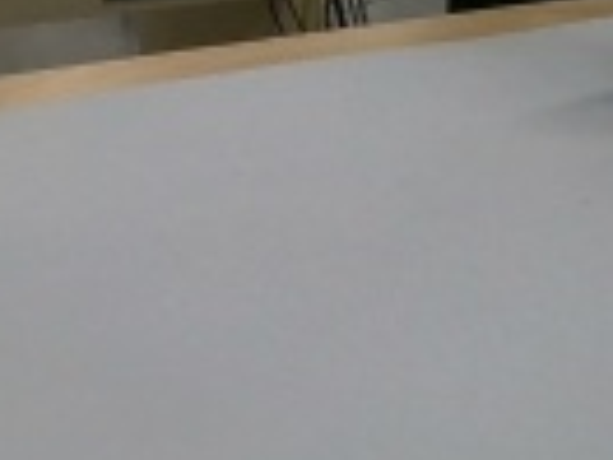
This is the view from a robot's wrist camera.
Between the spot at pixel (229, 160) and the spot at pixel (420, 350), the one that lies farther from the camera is the spot at pixel (229, 160).
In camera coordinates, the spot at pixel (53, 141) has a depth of 40.8 centimeters.
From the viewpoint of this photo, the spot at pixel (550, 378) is 28.7 centimeters away.
